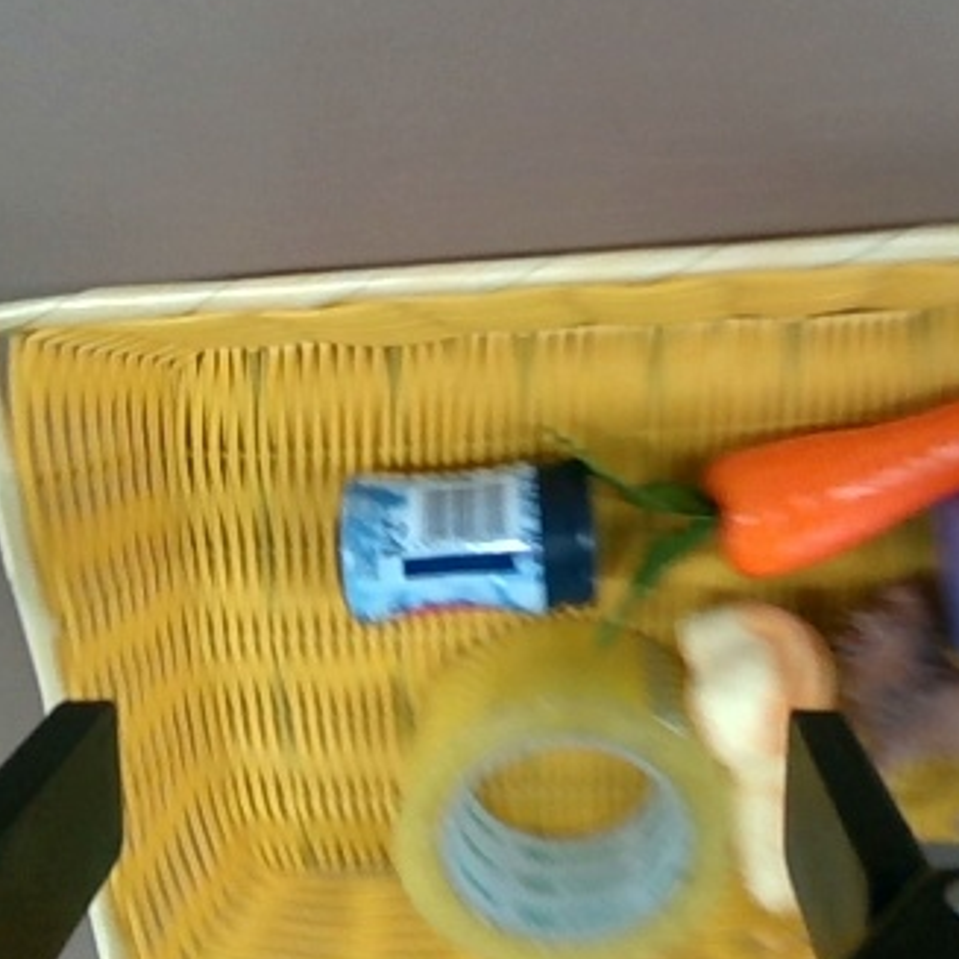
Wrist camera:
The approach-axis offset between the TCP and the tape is 243 mm.
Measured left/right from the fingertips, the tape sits 22 mm to the right.
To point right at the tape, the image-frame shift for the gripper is down.
